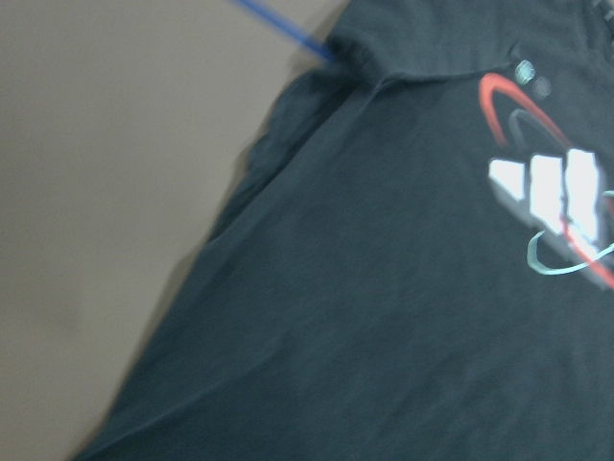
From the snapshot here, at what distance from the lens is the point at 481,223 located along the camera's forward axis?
0.35 m

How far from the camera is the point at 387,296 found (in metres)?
0.30

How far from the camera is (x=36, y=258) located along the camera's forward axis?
0.22m

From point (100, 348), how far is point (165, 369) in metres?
0.03

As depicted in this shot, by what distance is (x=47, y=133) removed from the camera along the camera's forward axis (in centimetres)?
22.6

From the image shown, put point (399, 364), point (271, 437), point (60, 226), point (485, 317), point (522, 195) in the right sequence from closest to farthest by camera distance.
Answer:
point (60, 226) < point (271, 437) < point (399, 364) < point (485, 317) < point (522, 195)

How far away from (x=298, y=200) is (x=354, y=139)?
0.204ft

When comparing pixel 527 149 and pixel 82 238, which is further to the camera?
pixel 527 149

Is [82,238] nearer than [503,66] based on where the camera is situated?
Yes

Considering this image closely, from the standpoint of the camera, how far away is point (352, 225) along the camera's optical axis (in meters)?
0.29

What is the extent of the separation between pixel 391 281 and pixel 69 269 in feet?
0.64

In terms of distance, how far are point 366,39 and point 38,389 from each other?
27.0cm

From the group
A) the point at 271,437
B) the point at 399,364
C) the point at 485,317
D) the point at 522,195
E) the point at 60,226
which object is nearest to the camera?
the point at 60,226

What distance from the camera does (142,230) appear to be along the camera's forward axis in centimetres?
23.9

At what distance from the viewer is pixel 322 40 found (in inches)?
11.99

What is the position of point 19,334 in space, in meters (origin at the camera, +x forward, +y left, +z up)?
(0.210, 0.136, -0.048)

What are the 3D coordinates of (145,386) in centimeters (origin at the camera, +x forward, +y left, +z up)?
(23.0, 8.4, -7.9)

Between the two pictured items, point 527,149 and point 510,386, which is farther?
point 527,149

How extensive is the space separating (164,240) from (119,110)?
0.07 metres

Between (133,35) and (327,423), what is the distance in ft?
0.82

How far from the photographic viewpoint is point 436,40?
0.34 m

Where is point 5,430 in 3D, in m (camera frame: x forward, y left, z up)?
(0.203, 0.138, -0.090)

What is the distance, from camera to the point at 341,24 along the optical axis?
0.29 metres
